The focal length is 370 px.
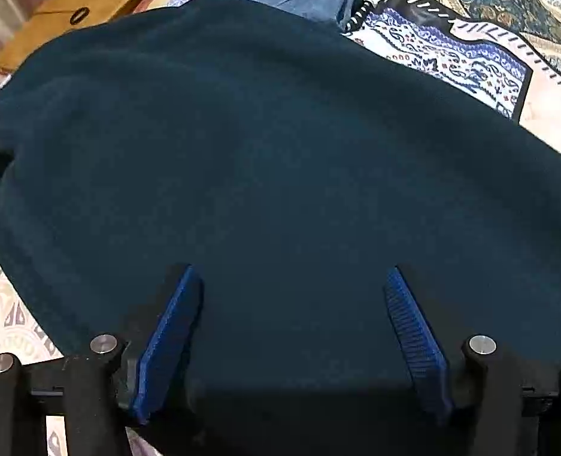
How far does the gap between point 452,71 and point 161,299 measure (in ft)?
0.82

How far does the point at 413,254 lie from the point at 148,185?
0.372 feet

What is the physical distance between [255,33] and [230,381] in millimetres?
176

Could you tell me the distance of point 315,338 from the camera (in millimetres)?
115

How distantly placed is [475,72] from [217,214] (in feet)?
0.72

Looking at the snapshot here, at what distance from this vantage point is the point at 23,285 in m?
0.14

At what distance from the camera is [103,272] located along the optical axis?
14.0 centimetres

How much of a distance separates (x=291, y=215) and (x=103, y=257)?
0.08m

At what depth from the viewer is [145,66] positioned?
193 mm

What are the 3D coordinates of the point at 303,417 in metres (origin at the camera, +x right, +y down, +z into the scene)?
(0.007, 0.058, 0.103)

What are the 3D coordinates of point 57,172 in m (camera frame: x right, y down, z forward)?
(-0.119, -0.026, 0.171)

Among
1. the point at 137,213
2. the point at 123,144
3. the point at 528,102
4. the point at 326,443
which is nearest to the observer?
the point at 326,443

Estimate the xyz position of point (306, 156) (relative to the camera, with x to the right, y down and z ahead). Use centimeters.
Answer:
(1.0, -2.9, 15.0)

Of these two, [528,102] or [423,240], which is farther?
[528,102]

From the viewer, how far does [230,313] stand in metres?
0.12

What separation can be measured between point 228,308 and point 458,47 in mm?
264

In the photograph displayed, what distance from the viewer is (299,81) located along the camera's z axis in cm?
17.0

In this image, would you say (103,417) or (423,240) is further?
(423,240)

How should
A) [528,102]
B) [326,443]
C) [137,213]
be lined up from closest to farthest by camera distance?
[326,443] → [137,213] → [528,102]

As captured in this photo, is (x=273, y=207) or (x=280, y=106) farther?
(x=280, y=106)

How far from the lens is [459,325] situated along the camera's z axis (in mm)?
82

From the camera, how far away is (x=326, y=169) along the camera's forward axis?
0.478 feet

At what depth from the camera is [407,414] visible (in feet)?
0.33
